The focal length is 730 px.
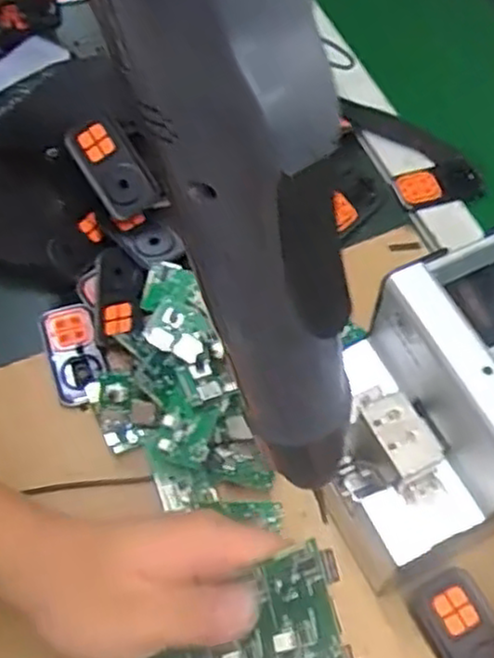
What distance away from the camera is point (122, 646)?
11.62 inches

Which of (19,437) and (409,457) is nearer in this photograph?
(409,457)

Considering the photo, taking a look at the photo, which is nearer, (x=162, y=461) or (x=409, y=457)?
(x=409, y=457)

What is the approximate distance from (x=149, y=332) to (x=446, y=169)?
307 mm

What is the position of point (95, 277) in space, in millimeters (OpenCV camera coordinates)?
(-109, -37, 530)

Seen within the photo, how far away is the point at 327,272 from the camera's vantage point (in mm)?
162

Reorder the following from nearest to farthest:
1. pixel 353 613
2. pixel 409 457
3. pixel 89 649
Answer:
1. pixel 89 649
2. pixel 409 457
3. pixel 353 613

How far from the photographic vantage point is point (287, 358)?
7.36 inches

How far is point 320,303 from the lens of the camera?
0.171 meters

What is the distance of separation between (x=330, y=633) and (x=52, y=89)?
1.400 ft

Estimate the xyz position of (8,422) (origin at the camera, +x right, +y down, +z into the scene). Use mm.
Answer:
(-156, 62, 485)

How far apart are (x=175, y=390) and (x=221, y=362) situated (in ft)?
0.114

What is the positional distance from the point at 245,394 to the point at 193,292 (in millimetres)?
278

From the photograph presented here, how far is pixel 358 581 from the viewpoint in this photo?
431 millimetres

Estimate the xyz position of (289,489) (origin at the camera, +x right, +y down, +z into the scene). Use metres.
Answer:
(0.027, 0.100, 0.456)

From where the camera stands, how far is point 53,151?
1.726ft

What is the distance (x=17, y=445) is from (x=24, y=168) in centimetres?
20.7

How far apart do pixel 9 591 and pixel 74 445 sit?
0.160 m

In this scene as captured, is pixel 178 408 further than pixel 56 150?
No

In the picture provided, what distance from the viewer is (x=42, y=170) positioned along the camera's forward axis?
1.781 feet

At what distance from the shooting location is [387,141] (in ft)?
2.059

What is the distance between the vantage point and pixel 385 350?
0.431 m

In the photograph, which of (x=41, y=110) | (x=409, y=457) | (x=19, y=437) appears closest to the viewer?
(x=409, y=457)
